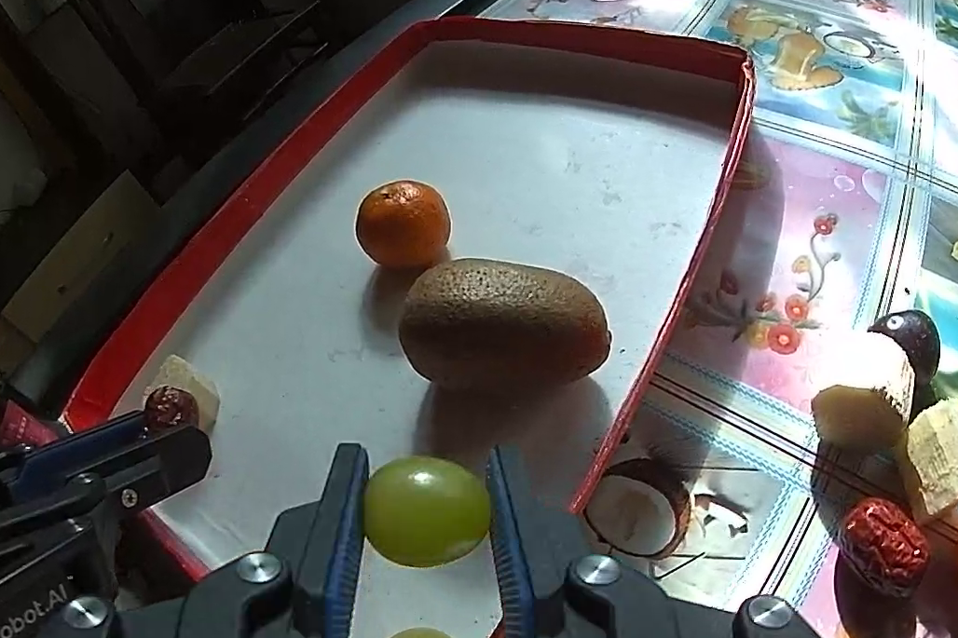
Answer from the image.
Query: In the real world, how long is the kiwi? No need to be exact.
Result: 61 millimeters
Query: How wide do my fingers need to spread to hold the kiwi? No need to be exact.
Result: 41 millimeters
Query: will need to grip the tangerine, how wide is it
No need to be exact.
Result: 37 millimeters
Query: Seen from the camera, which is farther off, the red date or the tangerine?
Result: the tangerine
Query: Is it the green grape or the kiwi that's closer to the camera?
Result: the green grape
